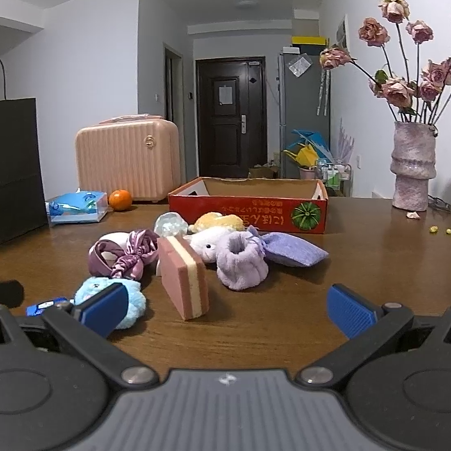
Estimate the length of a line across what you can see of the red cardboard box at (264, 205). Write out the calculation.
Actual span ≈ 33.0 cm
Edge pixels: (168, 203), (327, 207)
Apparent span = √((327 − 168)² + (207 − 203)²) = 159 px
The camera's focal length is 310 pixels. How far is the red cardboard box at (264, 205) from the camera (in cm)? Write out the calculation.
Distance from the camera = focal length × actual span ÷ apparent span = 310 × 33.0 ÷ 159 = 64.3 cm
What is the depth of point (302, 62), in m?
2.998
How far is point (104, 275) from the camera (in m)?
0.405
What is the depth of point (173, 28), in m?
3.745
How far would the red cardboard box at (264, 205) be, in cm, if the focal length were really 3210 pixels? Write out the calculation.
Distance from the camera = focal length × actual span ÷ apparent span = 3210 × 33.0 ÷ 159 = 666.2 cm
